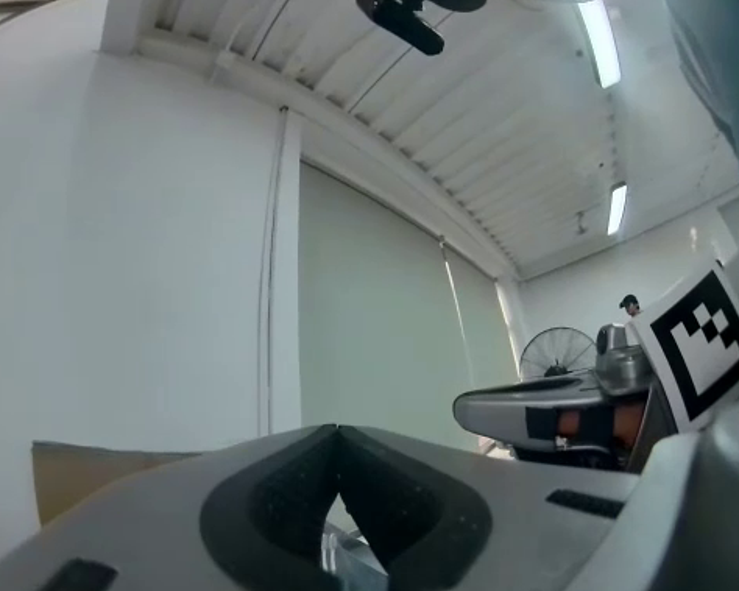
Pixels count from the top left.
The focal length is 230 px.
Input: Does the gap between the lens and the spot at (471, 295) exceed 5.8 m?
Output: No
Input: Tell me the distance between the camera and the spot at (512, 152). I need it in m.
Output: 1.95
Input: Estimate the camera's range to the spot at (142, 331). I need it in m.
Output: 0.43
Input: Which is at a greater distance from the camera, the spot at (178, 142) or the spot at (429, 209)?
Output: spot at (429, 209)
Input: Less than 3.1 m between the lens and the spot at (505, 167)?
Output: Yes
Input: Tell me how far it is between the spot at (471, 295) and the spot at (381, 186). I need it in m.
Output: 1.62
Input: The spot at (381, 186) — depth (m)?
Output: 1.83
